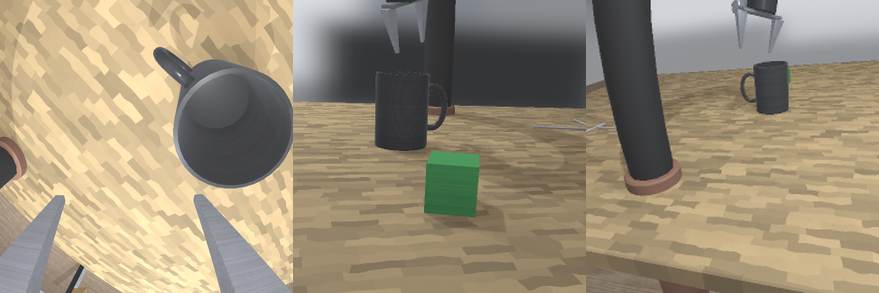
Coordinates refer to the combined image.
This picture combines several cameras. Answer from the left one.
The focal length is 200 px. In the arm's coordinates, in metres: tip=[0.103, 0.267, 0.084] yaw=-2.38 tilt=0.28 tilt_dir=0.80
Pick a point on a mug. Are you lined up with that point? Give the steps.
Mug: at (228, 121)
Spot straight below the gripper: (164, 113)
Gap right in the image ~ 0.079 m
Gap up in the image ~ 0.000 m
Image right, in the arm's axes = (cos(yaw), sin(yaw)) = (cos(-2.38), sin(-2.38)) = (-0.724, -0.690)
Image up, in the arm's axes = (-sin(yaw), cos(yaw)) = (0.690, -0.724)
Move = gap right * image right + gap up * image up = 0.079 * (-0.724, -0.690) + 0.000 * (0.690, -0.724) = (-0.057, -0.055) m
Goal = tip + move = (0.103, 0.267) + (-0.057, -0.055) = (0.046, 0.212) m
Length of the move = sqrt((-0.057)**2 + (-0.055)**2) = 0.079 m
Lined up (within 0.02 m)? 0.079 >= 0.02, so no
